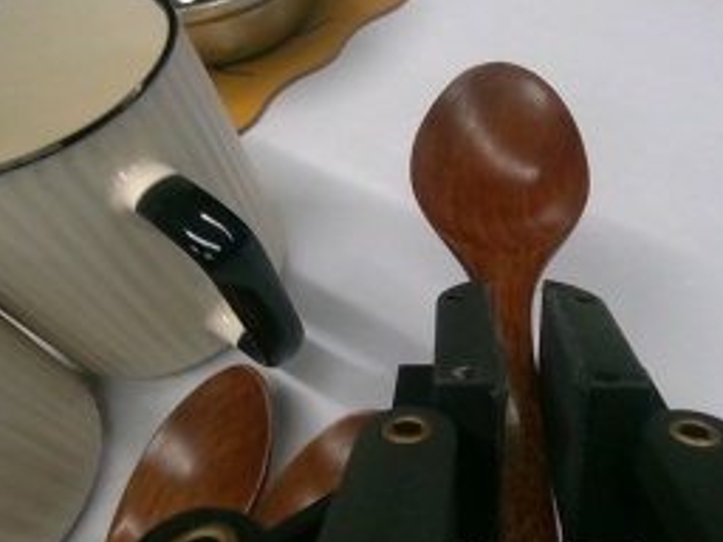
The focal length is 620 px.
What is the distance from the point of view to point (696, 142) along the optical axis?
229mm

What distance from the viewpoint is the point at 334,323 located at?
21.6cm

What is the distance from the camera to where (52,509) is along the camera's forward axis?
17.8 cm

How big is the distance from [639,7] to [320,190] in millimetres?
184

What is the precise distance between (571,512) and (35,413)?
15.1 cm

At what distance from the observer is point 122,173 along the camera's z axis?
15.1 centimetres

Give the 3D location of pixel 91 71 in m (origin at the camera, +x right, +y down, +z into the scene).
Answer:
(-0.084, -0.063, 0.211)

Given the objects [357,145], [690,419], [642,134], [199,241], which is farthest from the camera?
[357,145]

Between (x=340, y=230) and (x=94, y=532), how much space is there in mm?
126

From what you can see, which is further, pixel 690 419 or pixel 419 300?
pixel 419 300

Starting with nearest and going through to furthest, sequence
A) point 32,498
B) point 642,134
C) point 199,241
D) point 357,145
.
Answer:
point 199,241 < point 32,498 < point 642,134 < point 357,145

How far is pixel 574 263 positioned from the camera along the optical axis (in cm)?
20.8

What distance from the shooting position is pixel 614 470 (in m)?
0.07

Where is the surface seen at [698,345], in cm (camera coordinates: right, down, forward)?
(10.6, 2.4, 18.0)

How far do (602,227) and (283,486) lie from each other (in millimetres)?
139

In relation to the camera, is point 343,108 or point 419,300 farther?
point 343,108

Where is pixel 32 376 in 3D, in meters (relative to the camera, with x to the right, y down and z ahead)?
(-0.087, 0.029, 0.178)

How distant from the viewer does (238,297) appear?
0.475ft

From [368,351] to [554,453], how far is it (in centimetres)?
12.8

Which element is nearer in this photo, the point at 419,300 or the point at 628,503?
the point at 628,503

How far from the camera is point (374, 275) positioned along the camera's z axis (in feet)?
0.74

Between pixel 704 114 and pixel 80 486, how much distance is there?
260mm

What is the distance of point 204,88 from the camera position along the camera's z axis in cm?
17.3
